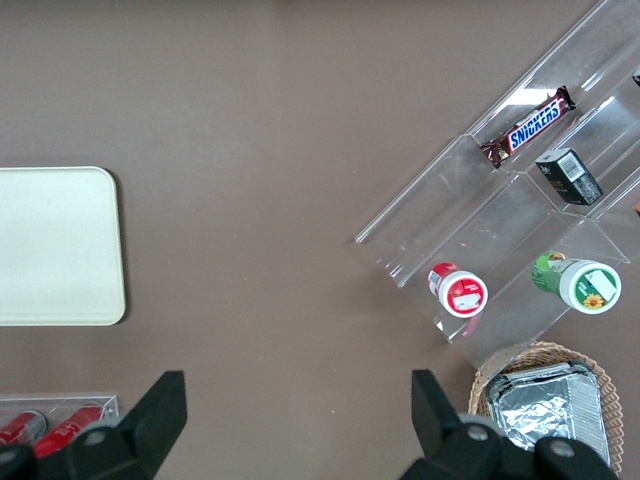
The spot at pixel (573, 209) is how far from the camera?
The spot at pixel (573, 209) sits about 0.530 m away.
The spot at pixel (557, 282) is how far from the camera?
The spot at pixel (557, 282) sits about 0.419 m away.
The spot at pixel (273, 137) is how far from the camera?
The spot at pixel (273, 137) sits about 0.592 m away.
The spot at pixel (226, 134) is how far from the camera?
The spot at pixel (226, 134) sits about 0.592 m away.
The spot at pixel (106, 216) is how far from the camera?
The spot at pixel (106, 216) sits about 0.614 m away.
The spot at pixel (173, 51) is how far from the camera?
The spot at pixel (173, 51) sits about 0.580 m away.
